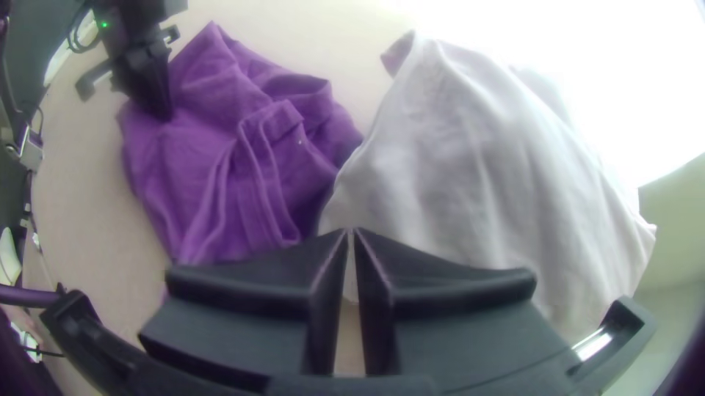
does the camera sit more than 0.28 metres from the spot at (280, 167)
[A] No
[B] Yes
A
